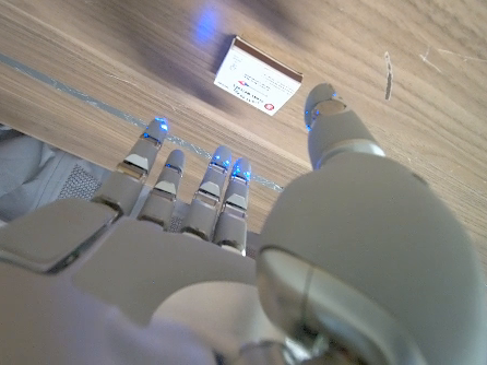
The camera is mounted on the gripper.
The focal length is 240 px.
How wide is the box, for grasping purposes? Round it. 3 centimetres
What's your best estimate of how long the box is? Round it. 5 centimetres
